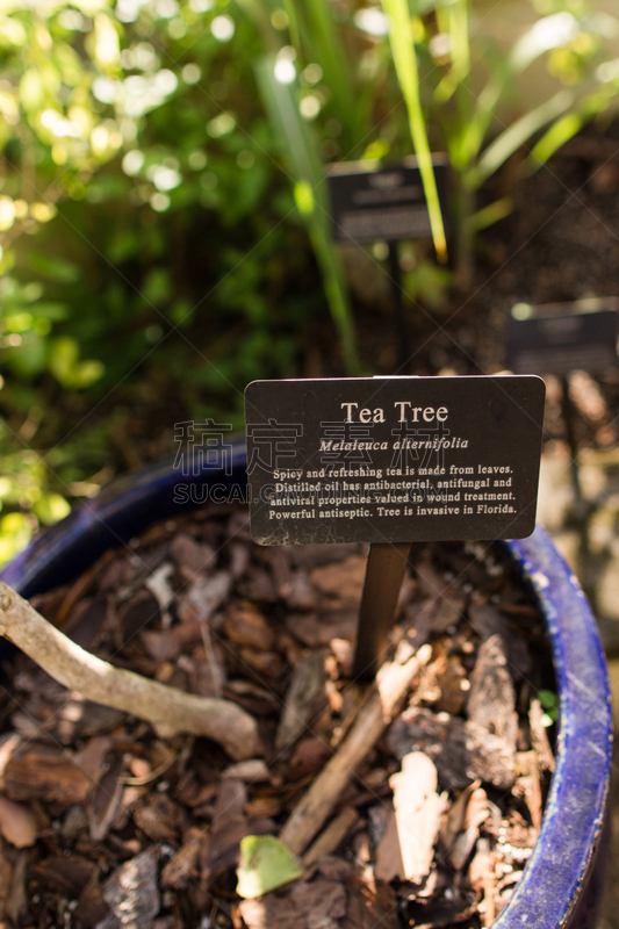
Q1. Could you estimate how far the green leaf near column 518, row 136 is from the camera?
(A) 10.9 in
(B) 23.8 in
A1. B

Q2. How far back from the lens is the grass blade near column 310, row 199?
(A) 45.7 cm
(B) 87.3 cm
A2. A

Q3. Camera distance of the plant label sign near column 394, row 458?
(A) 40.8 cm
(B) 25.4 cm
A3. B

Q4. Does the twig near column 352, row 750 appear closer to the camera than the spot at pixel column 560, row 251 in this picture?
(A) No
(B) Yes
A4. B

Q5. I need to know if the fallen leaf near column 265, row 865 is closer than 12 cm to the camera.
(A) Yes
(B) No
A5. B

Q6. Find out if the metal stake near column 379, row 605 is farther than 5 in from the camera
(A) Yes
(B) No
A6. A

